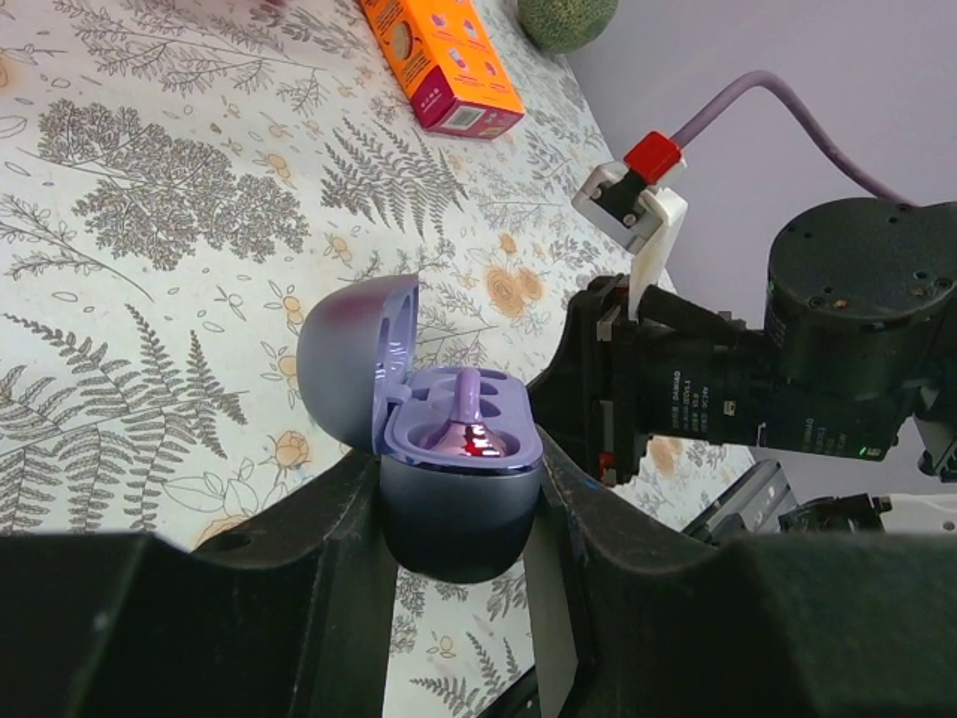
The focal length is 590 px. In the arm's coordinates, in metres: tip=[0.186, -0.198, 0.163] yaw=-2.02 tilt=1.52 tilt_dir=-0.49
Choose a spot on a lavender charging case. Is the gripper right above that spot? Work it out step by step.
Lavender charging case: pixel (456, 512)
Where the gripper would land: (208, 558)
Offset right in the picture ≈ -0.032 m (measured in the arm's xy plane; from this camera angle, the point appears right of the landing spot)
Offset up in the picture ≈ -0.039 m (measured in the arm's xy plane; from this camera angle, the point appears above the landing spot)
Picture right, in the arm's axes = (cos(yaw), sin(yaw)) = (cos(-2.02), sin(-2.02)) = (-0.434, -0.901)
Picture up, in the arm's axes = (-sin(yaw), cos(yaw)) = (0.901, -0.434)
Move = offset right * picture right + offset up * picture up = -0.032 * (-0.434, -0.901) + (-0.039) * (0.901, -0.434) = (-0.021, 0.046) m
Target = tip + move = (0.186, -0.198) + (-0.021, 0.046) = (0.165, -0.152) m
Length of the move = sqrt((-0.021)^2 + 0.046^2) = 0.051 m
Lined up (within 0.02 m)? 0.051 >= 0.02, so no
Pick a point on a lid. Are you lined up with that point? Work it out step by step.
Lid: pixel (356, 335)
Where the gripper would land: (208, 558)
Offset right in the picture ≈ -0.055 m (measured in the arm's xy plane; from this camera angle, the point appears right of the landing spot)
Offset up in the picture ≈ -0.018 m (measured in the arm's xy plane; from this camera angle, the point appears above the landing spot)
Picture right, in the arm's axes = (cos(yaw), sin(yaw)) = (cos(-2.02), sin(-2.02)) = (-0.434, -0.901)
Picture up, in the arm's axes = (-sin(yaw), cos(yaw)) = (0.901, -0.434)
Move = offset right * picture right + offset up * picture up = -0.055 * (-0.434, -0.901) + (-0.018) * (0.901, -0.434) = (0.008, 0.057) m
Target = tip + move = (0.186, -0.198) + (0.008, 0.057) = (0.194, -0.141) m
Length of the move = sqrt(0.008^2 + 0.057^2) = 0.058 m
Lined up (within 0.02 m)? 0.058 >= 0.02, so no
